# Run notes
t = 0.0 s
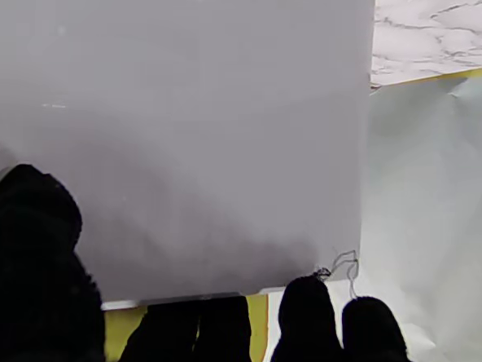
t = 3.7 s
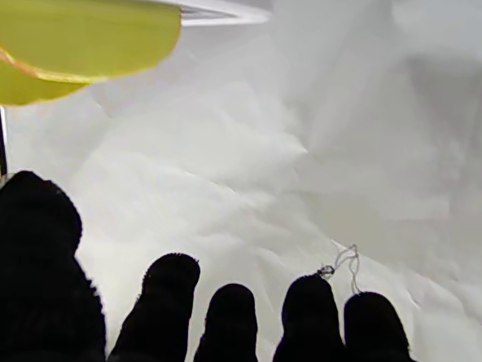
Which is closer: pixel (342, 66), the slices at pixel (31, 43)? the slices at pixel (31, 43)
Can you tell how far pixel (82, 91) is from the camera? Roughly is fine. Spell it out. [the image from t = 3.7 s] eighty-eight centimetres
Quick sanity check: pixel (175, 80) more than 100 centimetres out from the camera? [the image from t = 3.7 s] no
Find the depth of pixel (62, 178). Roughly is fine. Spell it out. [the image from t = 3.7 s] ninety-five centimetres
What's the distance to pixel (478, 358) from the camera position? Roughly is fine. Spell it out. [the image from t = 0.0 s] sixty-eight centimetres
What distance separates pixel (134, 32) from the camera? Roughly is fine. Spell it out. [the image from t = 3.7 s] seventeen centimetres
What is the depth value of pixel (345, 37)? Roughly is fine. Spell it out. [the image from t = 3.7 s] seventy-five centimetres
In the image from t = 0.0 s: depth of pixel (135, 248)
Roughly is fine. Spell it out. thirteen centimetres
